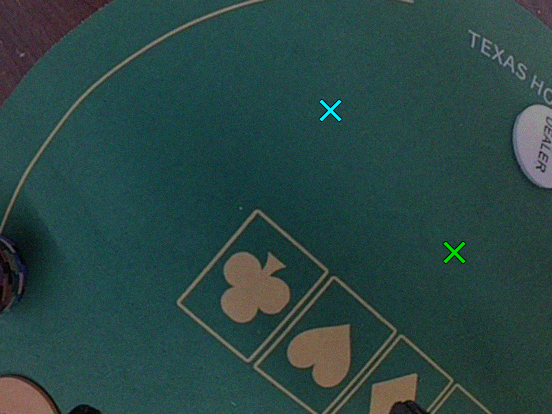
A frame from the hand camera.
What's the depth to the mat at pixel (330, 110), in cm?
18.5cm.
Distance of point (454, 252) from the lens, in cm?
18.5cm.
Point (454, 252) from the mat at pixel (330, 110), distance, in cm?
9.1cm.
